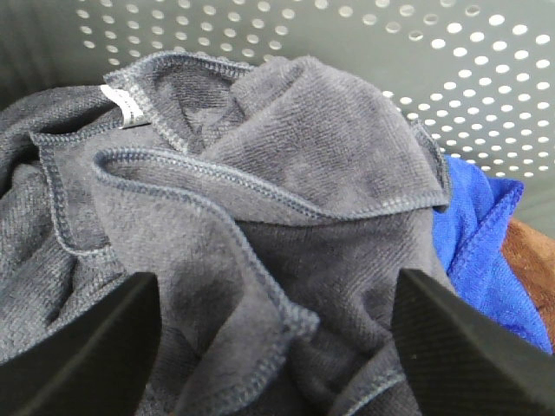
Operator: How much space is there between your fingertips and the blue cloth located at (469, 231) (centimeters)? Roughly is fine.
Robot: The distance separating the blue cloth located at (469, 231) from the fingertips is 13 centimeters.
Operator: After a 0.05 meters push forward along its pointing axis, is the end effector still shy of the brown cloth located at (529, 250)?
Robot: Yes.
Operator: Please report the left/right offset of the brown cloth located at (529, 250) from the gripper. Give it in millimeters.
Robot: The arm's lateral step to align the jaws with the brown cloth located at (529, 250) is 141 millimeters to the right.
